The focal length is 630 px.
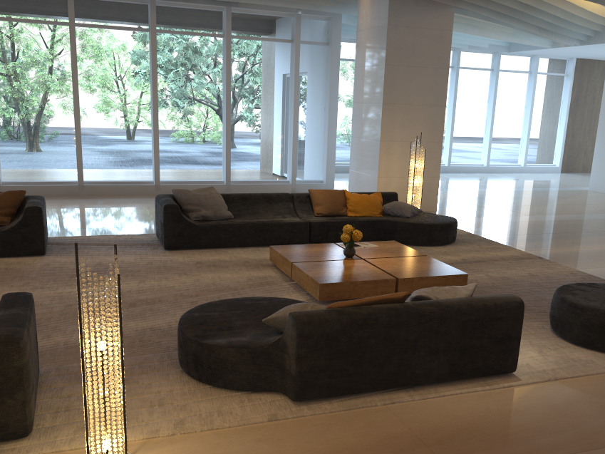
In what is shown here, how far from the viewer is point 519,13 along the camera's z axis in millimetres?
12510

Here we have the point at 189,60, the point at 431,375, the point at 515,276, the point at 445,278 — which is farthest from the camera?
the point at 189,60

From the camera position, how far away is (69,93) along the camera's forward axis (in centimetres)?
1168

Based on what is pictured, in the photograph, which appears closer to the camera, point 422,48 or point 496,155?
point 422,48

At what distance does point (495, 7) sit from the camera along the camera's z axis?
11611 millimetres

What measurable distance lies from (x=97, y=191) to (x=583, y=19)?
11.1 m

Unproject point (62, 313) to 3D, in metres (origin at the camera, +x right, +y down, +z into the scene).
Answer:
(-2.03, 0.74, 5.36)

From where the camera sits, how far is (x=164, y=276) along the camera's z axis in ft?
21.8

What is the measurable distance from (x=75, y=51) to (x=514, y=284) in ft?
28.2

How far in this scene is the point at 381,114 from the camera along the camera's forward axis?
10.9m

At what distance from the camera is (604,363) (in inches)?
183

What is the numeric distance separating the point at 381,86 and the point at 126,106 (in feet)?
15.6

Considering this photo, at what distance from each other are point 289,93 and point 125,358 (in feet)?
30.7

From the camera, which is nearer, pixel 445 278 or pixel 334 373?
pixel 334 373

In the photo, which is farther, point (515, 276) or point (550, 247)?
point (550, 247)

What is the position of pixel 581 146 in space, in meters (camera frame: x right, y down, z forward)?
(8.94, -2.58, 20.28)

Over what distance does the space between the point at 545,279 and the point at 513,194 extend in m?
7.71

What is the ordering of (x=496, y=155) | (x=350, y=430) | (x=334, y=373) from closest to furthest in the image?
(x=350, y=430)
(x=334, y=373)
(x=496, y=155)

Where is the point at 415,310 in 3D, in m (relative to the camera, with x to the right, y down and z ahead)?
(0.72, 0.53, 4.00)

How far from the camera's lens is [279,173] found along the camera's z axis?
13.3m

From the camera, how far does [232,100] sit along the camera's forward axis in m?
12.7

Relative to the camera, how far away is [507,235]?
9557 mm

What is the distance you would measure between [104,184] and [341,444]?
9.61m
